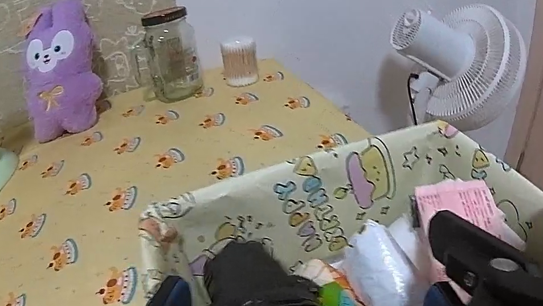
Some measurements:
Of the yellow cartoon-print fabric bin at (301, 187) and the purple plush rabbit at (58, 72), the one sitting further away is the purple plush rabbit.
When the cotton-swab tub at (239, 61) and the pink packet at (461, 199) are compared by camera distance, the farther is the cotton-swab tub.
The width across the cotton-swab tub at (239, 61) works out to six centimetres.
